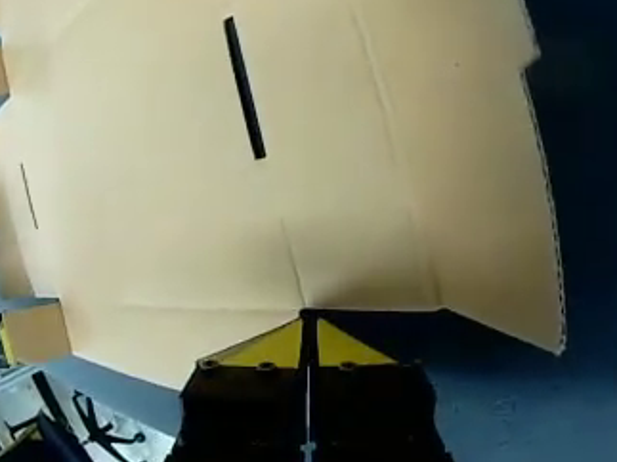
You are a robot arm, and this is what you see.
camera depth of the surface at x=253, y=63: 11 cm
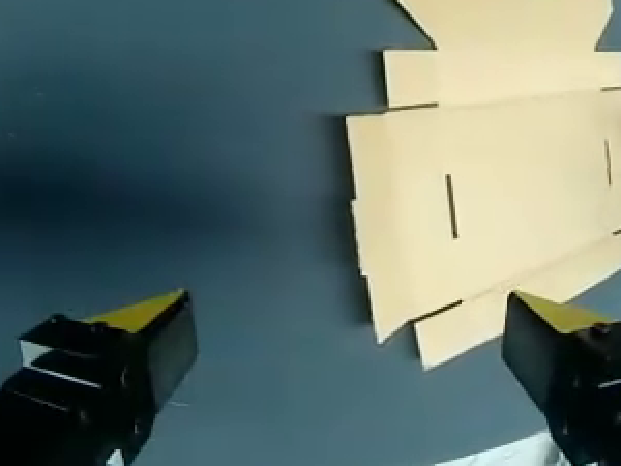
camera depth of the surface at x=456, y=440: 33 cm
